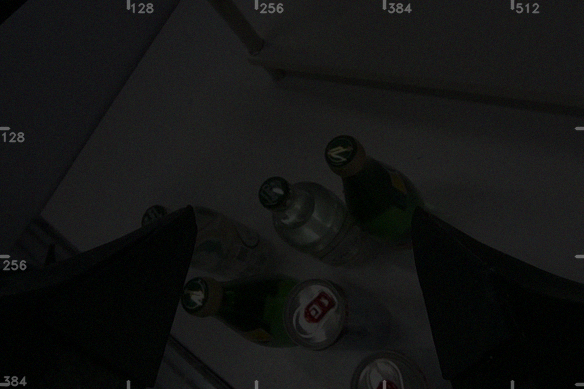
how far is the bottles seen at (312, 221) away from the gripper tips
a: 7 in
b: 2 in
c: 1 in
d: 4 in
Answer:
a: 7 in
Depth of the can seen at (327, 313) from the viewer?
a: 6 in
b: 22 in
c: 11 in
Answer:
c: 11 in
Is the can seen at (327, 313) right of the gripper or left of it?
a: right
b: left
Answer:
a: right
